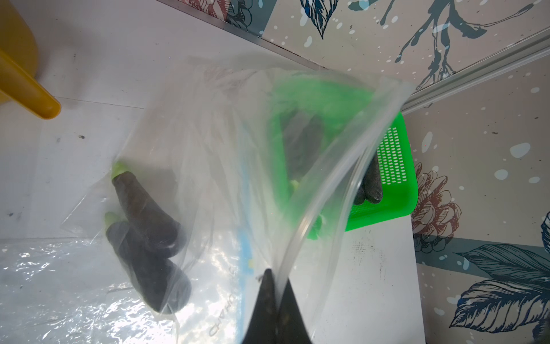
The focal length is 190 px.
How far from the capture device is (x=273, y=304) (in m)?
0.072

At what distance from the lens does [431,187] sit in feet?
2.004

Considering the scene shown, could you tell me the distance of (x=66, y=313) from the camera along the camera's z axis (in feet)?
0.772

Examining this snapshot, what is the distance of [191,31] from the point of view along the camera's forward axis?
1.221 ft

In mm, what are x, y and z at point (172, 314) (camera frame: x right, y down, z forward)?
(-145, 197, 276)

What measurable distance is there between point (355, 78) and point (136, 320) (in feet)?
2.318

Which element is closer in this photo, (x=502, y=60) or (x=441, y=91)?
(x=502, y=60)

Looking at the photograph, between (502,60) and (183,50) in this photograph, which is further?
(502,60)

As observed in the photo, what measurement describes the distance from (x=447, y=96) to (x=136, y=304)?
0.897 meters

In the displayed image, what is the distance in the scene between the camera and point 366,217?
374 mm

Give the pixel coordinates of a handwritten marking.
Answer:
(223, 315)

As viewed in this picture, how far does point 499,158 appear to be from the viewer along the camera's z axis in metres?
0.480

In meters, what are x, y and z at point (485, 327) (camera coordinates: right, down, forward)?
(0.514, 0.361, 0.467)

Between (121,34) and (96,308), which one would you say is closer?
(96,308)

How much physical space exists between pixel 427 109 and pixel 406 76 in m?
0.144

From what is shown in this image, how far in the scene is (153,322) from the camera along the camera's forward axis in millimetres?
271

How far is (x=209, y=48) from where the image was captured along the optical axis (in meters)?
0.384

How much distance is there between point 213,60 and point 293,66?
0.199m
